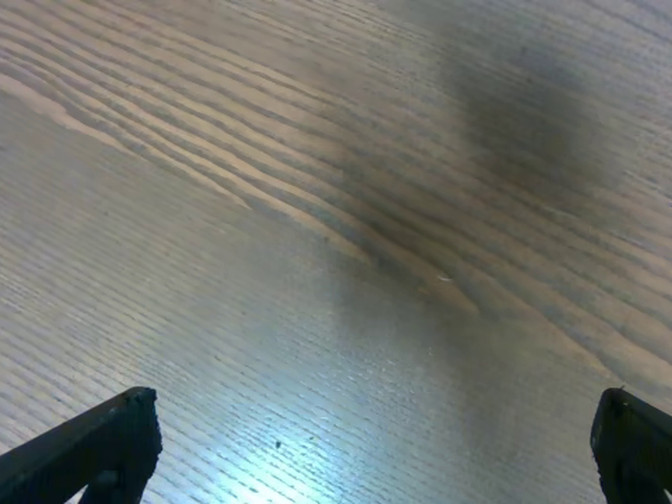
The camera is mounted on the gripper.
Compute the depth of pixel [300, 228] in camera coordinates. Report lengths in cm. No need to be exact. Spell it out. twenty-five centimetres
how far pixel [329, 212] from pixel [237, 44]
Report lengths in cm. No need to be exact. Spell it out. twelve centimetres
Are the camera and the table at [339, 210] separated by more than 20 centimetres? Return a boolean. true
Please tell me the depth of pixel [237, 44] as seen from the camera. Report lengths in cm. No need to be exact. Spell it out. twenty-eight centimetres
